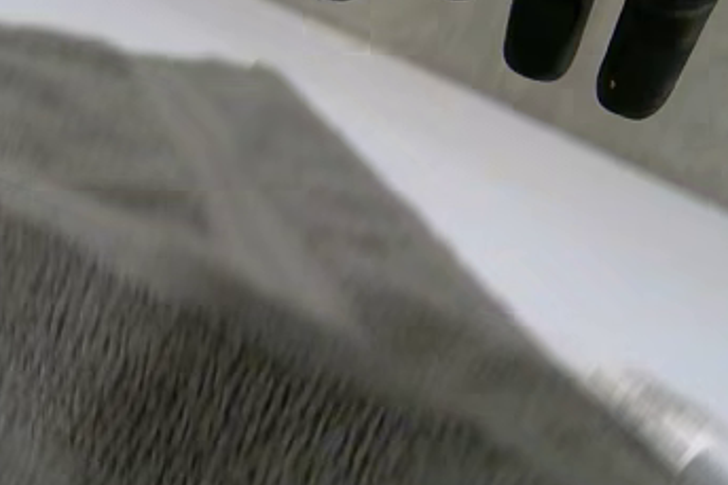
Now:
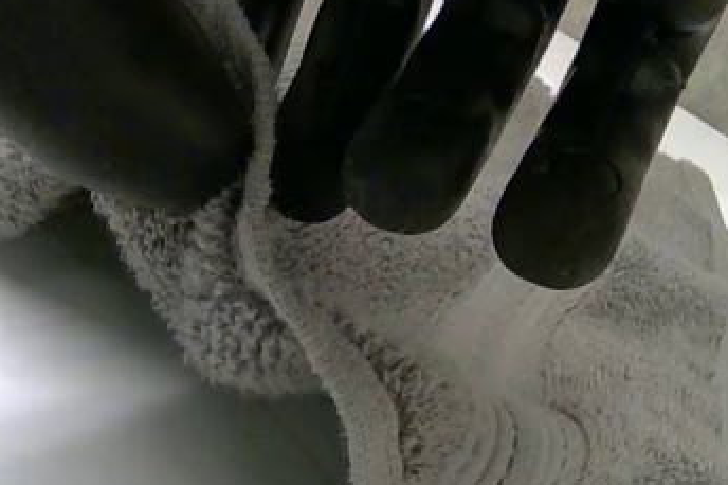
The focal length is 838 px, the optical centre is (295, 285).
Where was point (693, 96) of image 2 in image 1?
[519, 96]
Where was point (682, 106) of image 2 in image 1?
[511, 108]
